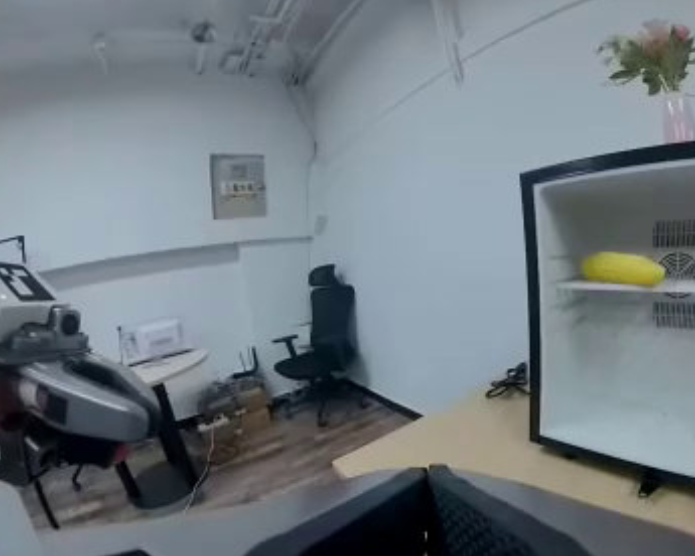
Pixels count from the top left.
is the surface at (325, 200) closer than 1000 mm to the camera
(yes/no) no
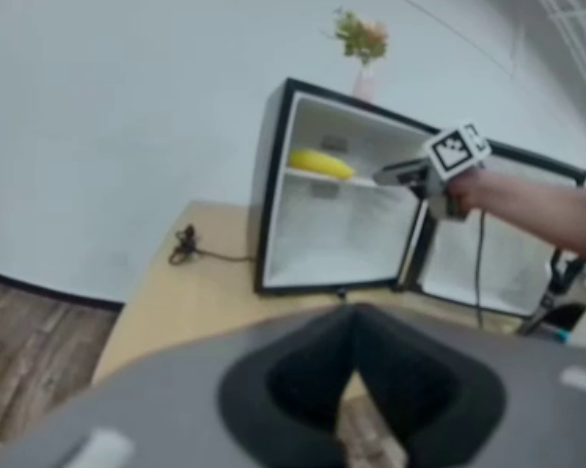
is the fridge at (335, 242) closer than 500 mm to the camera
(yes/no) no
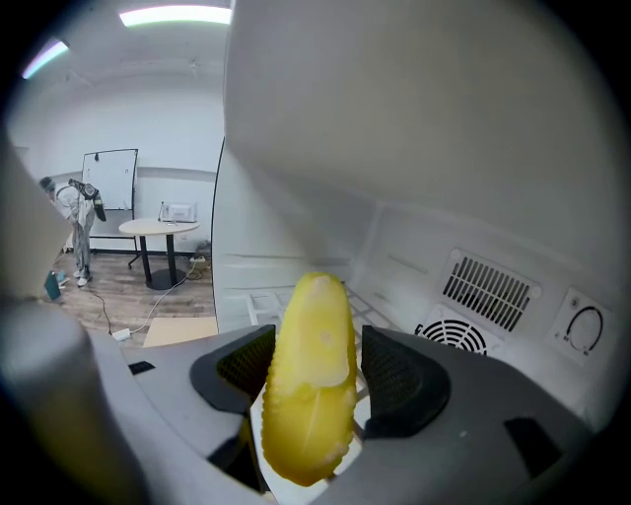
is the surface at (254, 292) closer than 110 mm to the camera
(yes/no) no
